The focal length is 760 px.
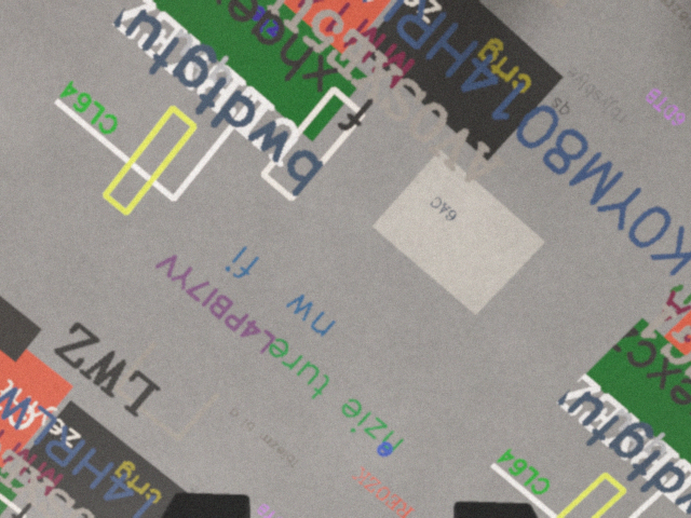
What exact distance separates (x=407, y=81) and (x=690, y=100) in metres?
0.037

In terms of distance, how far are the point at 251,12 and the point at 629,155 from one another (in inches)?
2.11

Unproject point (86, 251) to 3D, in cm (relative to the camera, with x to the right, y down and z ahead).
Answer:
(-3.7, -0.1, 10.8)

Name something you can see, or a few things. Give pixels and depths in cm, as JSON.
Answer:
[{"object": "book", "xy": [336, 261], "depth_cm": 10.6}]

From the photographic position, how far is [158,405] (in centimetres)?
11.2

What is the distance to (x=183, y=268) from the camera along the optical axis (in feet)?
0.353

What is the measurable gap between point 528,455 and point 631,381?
0.018m

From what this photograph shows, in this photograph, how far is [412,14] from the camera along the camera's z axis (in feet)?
0.324

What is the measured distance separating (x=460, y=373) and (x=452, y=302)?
1.1 cm

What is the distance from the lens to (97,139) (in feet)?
0.342

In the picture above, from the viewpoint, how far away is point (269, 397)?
0.365ft

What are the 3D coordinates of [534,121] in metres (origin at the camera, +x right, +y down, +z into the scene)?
(0.025, -0.018, 0.101)

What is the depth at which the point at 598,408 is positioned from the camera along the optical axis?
10.9 cm

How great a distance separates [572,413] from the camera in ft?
0.359

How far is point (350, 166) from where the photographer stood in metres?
0.103
